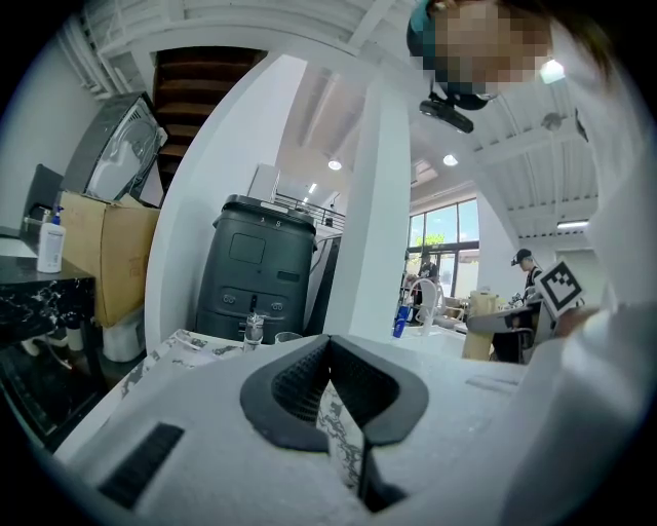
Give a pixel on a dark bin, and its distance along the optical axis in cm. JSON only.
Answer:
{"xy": [256, 268], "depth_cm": 69.4}

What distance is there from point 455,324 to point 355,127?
5.66 m

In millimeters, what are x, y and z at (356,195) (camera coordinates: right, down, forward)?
(134, -303, 701)

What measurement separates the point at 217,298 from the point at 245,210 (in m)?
0.44

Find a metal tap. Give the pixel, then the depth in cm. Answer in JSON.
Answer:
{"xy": [252, 329], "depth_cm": 34.6}

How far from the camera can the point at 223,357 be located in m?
0.33

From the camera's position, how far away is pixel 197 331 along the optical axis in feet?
1.99

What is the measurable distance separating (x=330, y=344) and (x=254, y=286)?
0.69 meters

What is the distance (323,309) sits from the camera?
3.295 feet

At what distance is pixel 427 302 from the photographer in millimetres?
1750

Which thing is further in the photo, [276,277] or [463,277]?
[463,277]

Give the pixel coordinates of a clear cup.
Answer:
(288, 337)

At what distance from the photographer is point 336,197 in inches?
254.46

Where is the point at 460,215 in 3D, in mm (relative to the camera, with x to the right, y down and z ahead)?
(5063, -1691, 4778)

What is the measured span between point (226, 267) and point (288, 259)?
11.95 inches

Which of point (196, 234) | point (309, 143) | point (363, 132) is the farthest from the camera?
point (309, 143)

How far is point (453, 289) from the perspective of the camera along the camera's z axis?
4591mm

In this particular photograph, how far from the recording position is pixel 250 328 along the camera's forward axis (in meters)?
0.35

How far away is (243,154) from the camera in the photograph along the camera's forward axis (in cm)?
104.0

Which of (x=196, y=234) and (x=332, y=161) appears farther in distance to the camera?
(x=332, y=161)
